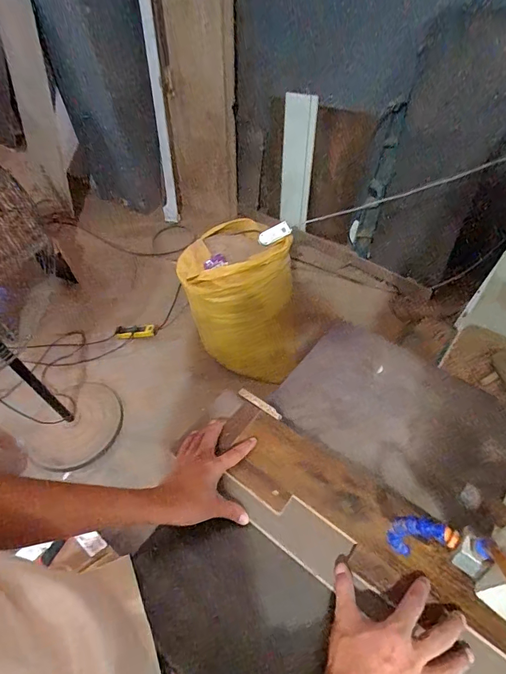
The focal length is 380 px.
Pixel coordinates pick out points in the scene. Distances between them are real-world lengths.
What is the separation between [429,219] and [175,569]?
1.846m

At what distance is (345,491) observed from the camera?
53.0cm

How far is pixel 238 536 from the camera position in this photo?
53.2 cm

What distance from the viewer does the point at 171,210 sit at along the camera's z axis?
232.3 cm

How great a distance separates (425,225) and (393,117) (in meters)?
0.537

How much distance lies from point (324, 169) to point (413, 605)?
6.588 feet

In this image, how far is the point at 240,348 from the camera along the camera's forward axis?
5.294 ft

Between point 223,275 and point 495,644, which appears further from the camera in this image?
point 223,275

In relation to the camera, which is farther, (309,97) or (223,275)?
(309,97)

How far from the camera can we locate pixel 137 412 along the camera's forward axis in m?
1.885

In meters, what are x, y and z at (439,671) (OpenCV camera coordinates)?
(0.194, 0.347, 0.396)

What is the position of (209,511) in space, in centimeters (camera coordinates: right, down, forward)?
(-5.6, 22.5, 49.2)

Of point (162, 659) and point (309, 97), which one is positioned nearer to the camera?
point (162, 659)

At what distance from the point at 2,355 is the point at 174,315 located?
904 millimetres

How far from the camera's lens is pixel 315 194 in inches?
85.75

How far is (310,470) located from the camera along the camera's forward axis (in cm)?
55.0

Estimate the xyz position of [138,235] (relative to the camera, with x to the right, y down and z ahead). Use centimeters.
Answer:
(-71.3, -63.4, 238.6)

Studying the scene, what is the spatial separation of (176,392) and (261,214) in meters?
1.212

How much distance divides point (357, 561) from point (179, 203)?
2223 mm

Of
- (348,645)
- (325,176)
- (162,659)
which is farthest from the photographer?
(325,176)

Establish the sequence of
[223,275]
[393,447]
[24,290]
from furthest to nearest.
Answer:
[24,290] > [223,275] > [393,447]

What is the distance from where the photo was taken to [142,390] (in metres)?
1.937

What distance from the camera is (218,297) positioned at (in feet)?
4.558
